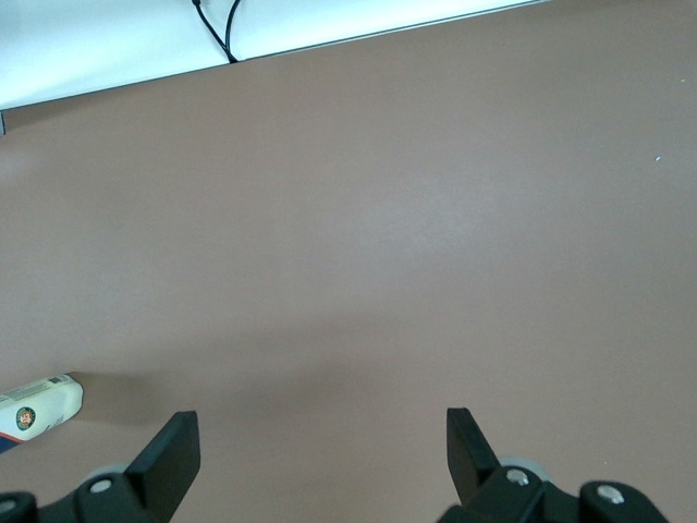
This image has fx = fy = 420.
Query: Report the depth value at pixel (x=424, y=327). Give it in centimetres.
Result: The depth is 63.8 centimetres.
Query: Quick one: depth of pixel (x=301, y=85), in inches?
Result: I'd say 25.4 inches.
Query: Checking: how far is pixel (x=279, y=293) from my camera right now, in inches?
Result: Around 25.6 inches.
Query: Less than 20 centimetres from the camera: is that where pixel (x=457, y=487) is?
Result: Yes
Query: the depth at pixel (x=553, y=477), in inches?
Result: Around 24.7 inches.
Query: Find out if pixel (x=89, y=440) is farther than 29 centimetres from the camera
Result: Yes
